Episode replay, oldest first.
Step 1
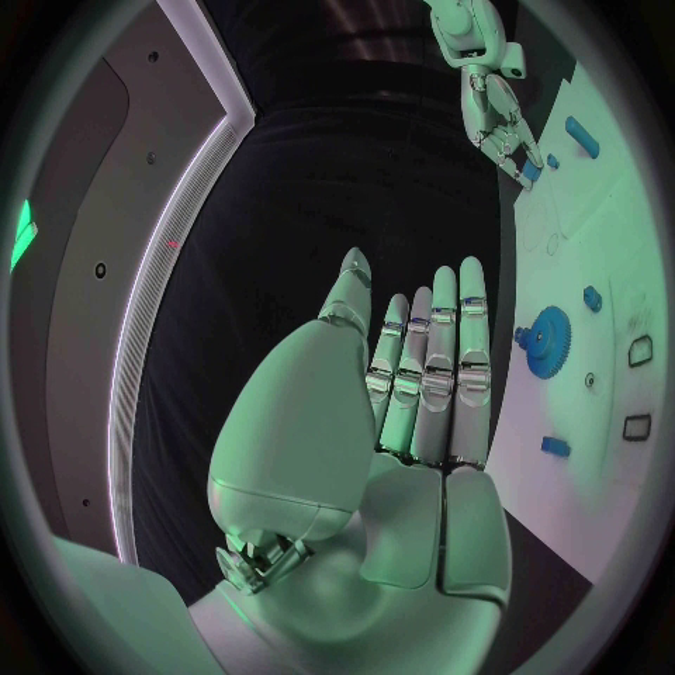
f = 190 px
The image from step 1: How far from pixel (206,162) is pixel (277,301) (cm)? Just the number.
113.3
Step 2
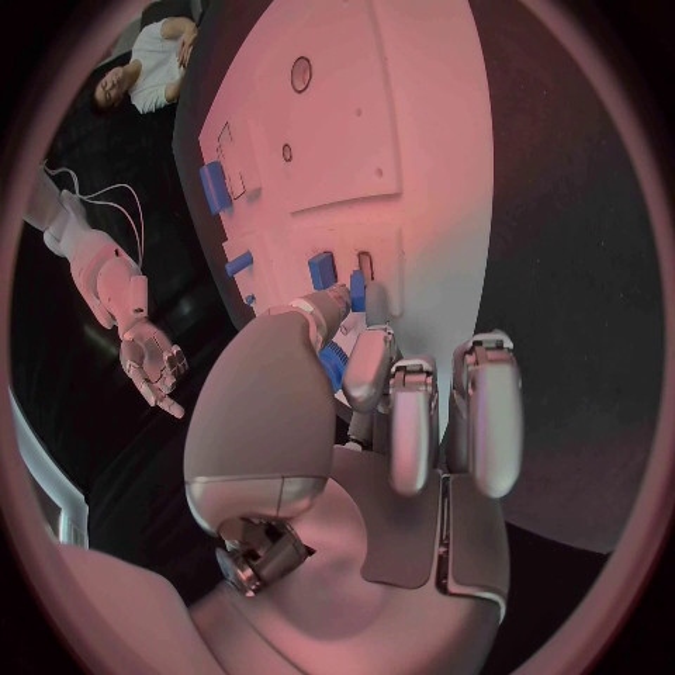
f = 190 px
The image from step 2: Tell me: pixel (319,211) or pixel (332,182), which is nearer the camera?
pixel (332,182)
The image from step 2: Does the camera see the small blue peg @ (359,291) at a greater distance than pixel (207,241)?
Nope
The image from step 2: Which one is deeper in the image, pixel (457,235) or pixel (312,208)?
pixel (312,208)
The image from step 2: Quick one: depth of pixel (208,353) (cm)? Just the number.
100.9
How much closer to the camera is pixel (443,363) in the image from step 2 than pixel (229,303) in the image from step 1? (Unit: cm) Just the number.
59.0
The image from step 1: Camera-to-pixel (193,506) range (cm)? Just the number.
60.7
